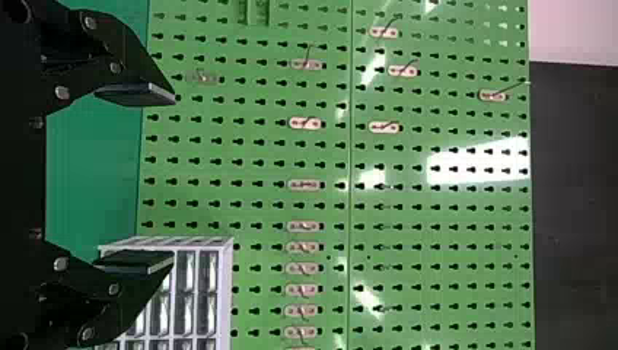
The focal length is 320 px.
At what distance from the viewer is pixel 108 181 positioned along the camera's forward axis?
0.592 meters

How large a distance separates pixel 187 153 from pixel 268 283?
0.361m

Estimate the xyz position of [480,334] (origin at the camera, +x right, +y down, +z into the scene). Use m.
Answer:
(0.437, 0.400, 0.792)

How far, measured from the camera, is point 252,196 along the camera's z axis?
0.749 m

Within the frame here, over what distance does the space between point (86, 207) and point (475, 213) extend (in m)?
0.856

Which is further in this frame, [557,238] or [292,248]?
[557,238]

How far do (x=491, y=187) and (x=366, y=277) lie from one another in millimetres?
409

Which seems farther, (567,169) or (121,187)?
(567,169)

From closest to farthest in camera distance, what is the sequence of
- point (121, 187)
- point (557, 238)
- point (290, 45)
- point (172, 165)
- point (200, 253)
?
point (200, 253) < point (121, 187) < point (172, 165) < point (290, 45) < point (557, 238)

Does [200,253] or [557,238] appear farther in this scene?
[557,238]

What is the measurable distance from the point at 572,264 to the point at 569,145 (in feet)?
1.165

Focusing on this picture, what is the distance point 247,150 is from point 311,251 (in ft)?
0.939

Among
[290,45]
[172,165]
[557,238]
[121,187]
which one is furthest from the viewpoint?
[557,238]

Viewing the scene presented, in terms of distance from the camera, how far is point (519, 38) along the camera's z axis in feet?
2.803

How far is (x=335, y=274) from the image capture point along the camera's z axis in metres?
0.760

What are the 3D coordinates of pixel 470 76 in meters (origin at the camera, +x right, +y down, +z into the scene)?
(0.433, -0.269, 0.836)

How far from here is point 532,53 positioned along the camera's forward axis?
39.00 inches

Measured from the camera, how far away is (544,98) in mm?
935

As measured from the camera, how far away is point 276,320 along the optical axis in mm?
738

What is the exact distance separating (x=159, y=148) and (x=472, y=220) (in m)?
0.796

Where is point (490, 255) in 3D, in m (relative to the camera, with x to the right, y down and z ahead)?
(0.471, 0.204, 0.808)

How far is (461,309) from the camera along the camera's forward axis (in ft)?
2.591

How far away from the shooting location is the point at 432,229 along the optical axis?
79.4 centimetres
